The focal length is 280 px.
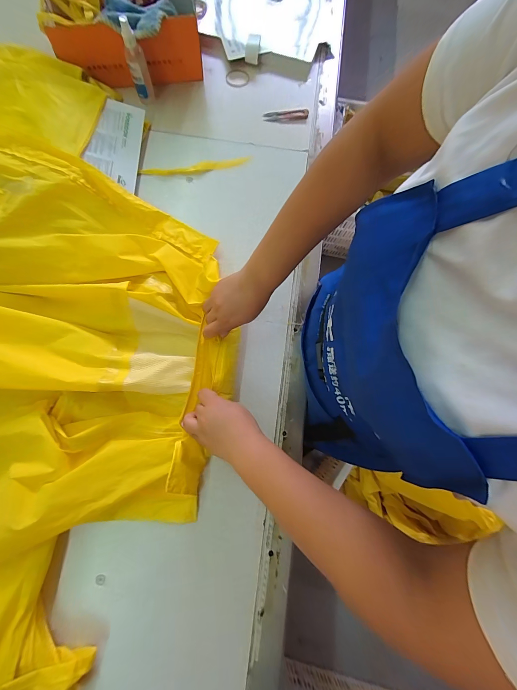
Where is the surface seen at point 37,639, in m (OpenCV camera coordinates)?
(-0.308, 0.404, 0.377)

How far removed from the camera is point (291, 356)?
518 millimetres

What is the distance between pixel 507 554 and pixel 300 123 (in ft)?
2.638

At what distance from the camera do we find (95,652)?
1.282 ft

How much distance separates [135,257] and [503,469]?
52.9 cm

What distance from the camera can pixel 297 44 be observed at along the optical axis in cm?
90.8

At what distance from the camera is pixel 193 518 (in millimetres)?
452

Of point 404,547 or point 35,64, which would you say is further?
point 35,64

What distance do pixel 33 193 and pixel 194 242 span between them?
11.27 inches

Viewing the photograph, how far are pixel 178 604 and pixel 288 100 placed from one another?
3.384ft

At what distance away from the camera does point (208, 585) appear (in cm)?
44.4

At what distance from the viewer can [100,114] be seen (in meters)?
0.535

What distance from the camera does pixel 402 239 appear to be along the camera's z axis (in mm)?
203

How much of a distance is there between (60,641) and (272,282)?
600mm

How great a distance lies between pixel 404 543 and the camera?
27.2 centimetres

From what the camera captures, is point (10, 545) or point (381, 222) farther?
point (10, 545)

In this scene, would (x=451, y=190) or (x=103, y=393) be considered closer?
(x=451, y=190)

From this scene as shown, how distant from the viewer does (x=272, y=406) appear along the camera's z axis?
1.640 feet

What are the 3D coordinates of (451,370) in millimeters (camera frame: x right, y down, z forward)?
(120, 15, 186)

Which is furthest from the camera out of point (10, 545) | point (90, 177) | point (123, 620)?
point (90, 177)

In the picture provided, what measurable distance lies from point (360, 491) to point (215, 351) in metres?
0.926

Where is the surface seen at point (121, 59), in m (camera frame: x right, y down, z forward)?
(-0.298, -0.614, 0.552)

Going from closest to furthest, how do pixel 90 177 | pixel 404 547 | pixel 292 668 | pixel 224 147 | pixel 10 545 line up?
pixel 404 547 < pixel 10 545 < pixel 90 177 < pixel 224 147 < pixel 292 668
